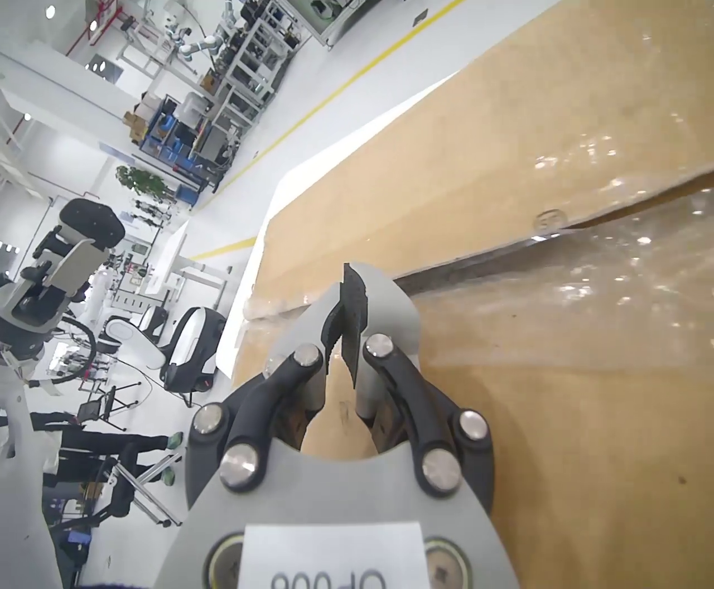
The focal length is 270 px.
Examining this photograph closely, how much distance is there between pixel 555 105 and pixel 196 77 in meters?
6.172

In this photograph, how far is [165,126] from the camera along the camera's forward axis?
4.416 m

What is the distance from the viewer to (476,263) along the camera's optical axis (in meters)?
0.098

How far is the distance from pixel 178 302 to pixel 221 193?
75.91 inches

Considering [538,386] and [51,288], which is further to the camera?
[51,288]

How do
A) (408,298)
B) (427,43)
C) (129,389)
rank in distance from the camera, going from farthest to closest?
(129,389)
(427,43)
(408,298)

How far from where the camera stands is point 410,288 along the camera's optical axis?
0.390ft

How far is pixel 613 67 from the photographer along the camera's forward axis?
81 millimetres

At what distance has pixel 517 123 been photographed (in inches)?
4.09

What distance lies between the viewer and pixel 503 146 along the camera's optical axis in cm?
10.6

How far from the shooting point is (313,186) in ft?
0.771

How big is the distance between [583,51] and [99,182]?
744.7cm

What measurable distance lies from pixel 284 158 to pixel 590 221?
3.207 meters

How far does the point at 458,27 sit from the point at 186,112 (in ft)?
15.170

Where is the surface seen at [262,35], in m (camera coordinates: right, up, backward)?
(-1.309, 3.892, -3.899)

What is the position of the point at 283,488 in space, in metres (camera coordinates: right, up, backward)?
(-0.013, -0.041, -0.055)

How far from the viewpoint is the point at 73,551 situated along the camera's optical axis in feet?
8.388

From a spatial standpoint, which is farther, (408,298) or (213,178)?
(213,178)

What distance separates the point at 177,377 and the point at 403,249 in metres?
2.212

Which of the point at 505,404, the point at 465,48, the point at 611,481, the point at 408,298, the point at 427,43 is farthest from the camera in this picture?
the point at 427,43

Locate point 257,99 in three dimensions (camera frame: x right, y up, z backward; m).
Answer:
(-1.484, 3.107, -4.280)

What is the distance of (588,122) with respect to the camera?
0.082 m

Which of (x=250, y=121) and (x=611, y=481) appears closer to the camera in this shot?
(x=611, y=481)
